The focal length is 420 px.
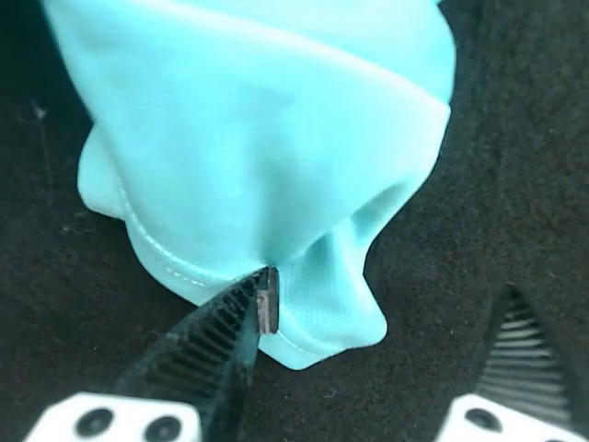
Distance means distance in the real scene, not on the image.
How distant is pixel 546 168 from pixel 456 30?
0.051m

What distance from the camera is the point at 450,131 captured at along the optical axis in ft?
0.427

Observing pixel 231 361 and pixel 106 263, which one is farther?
pixel 106 263

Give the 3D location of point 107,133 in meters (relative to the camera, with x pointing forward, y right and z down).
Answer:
(0.121, -0.053, -0.023)

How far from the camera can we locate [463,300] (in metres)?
0.143

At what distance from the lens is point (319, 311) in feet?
0.438

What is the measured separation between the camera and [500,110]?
129mm

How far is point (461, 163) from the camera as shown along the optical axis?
132 mm

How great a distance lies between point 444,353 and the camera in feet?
0.485

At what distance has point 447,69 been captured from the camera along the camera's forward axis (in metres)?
0.123

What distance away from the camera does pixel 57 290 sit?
14.2 cm

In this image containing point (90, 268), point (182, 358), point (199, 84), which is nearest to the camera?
point (182, 358)

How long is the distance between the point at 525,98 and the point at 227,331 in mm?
111

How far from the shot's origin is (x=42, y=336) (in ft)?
0.481

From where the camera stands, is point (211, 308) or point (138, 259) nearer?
point (211, 308)

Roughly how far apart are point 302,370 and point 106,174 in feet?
0.305

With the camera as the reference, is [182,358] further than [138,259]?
No

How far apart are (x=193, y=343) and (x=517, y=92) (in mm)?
117

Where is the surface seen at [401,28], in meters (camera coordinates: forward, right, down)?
(0.115, 0.031, -0.051)

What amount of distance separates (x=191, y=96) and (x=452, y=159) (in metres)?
0.081

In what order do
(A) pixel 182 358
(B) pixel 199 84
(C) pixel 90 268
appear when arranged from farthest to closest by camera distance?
1. (C) pixel 90 268
2. (B) pixel 199 84
3. (A) pixel 182 358

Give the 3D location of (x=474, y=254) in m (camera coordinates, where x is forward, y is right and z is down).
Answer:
(0.139, 0.061, 0.013)

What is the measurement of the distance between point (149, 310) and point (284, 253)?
0.053 meters
